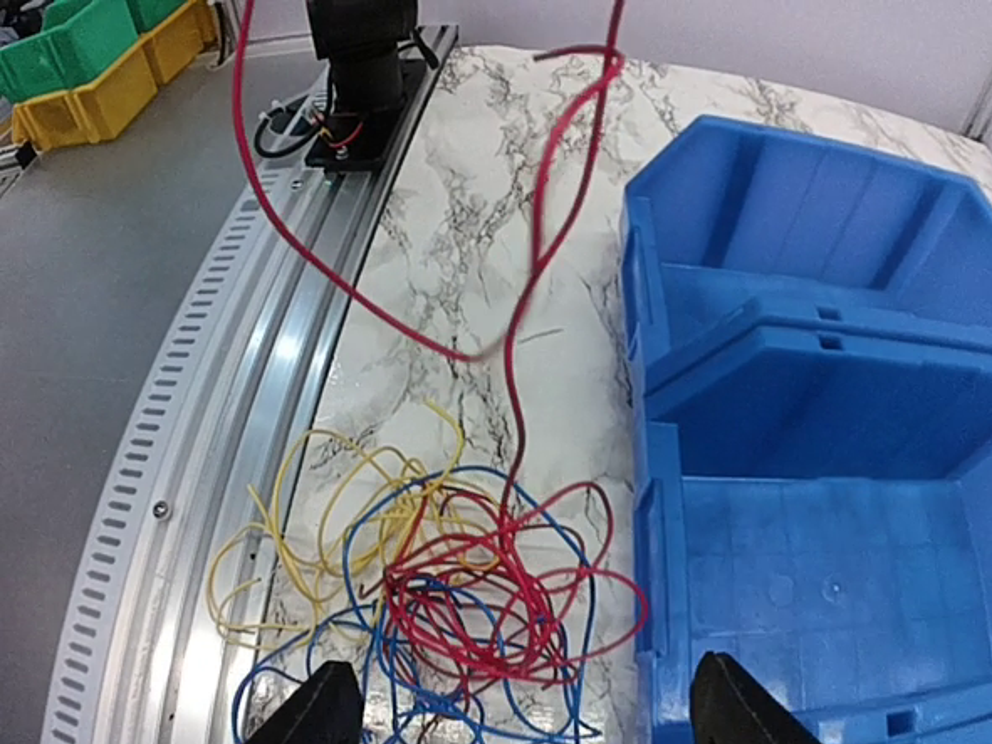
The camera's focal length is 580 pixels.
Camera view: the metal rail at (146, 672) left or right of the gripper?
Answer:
left
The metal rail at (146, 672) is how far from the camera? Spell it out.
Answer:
twenty-three centimetres
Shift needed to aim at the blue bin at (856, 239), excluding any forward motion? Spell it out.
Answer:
twenty-two centimetres right; four centimetres up
